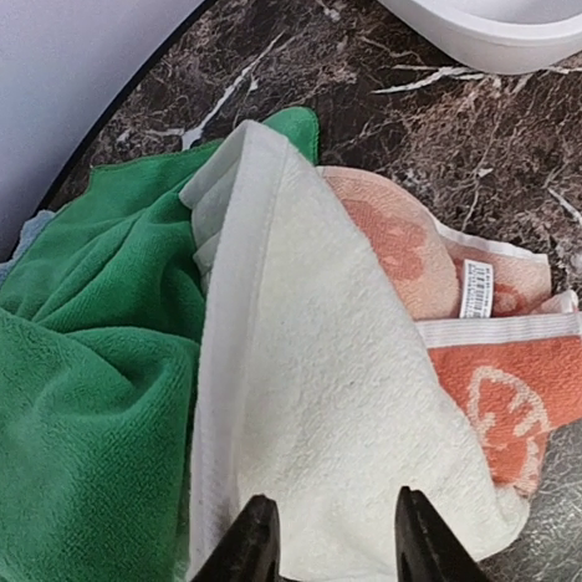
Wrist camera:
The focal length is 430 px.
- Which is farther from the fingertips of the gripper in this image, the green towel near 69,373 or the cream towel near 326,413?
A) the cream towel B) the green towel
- B)
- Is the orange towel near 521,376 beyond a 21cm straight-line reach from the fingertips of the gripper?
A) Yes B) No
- B)
